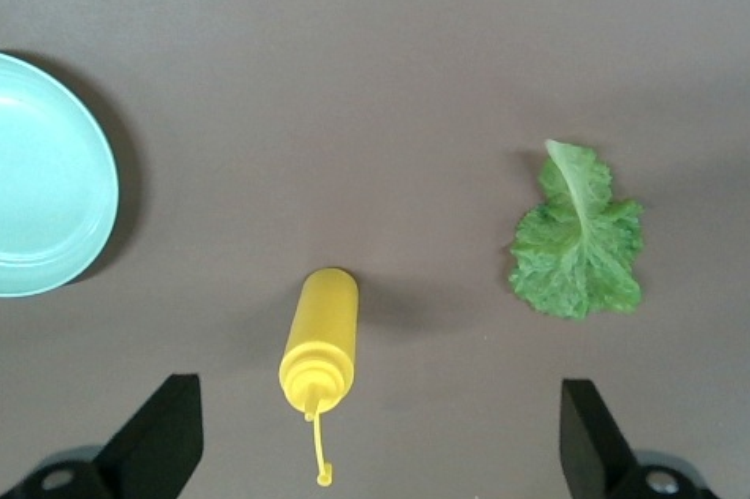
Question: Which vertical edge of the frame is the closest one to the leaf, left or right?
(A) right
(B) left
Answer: A

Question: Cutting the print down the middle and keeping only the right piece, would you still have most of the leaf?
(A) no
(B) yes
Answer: B

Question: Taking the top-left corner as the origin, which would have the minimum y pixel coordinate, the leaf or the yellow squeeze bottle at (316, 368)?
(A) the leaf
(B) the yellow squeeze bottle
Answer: A

